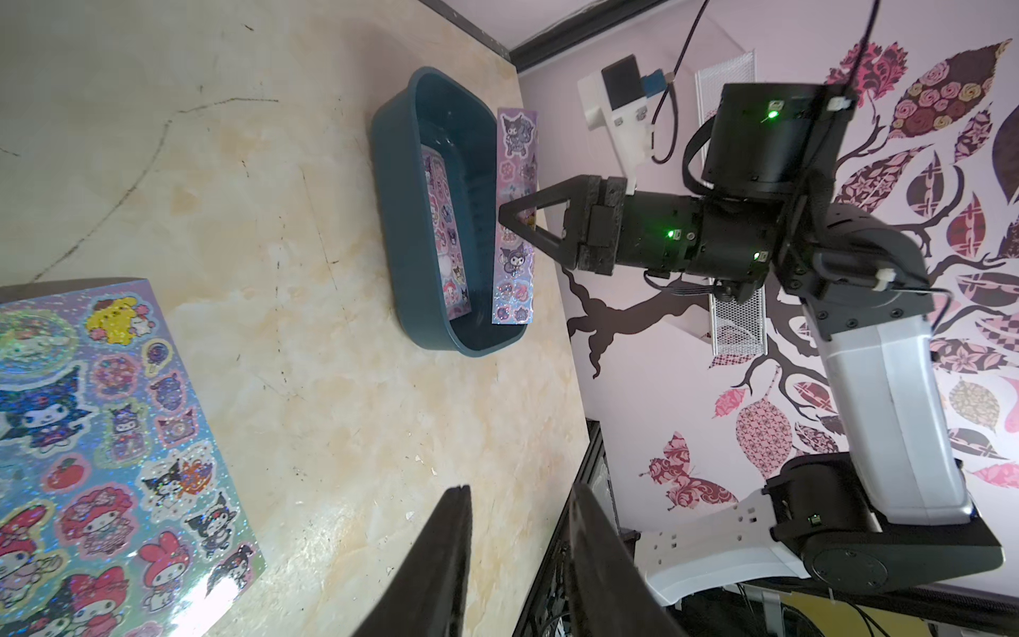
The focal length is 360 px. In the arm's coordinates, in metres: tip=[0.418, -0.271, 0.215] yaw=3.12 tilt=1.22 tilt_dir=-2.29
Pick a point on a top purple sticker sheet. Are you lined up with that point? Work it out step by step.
Top purple sticker sheet: pixel (132, 556)
Spot straight below the gripper: (188, 474)
Gap right in the image ≈ -0.012 m
Gap up in the image ≈ -0.031 m
Image right, in the arm's axes = (cos(yaw), sin(yaw)) = (cos(3.12), sin(3.12)) = (-1.000, 0.022)
Image up, in the arm's axes = (-sin(yaw), cos(yaw)) = (-0.022, -1.000)
Move = gap right * image right + gap up * image up = -0.012 * (-1.000, 0.022) + (-0.031) * (-0.022, -1.000) = (0.013, 0.031) m
Goal = tip + move = (0.418, -0.271) + (0.013, 0.031) = (0.431, -0.240) m
Length of the move = sqrt(0.013^2 + 0.031^2) = 0.034 m
Lined up (within 0.02 m)? 0.034 >= 0.02, so no
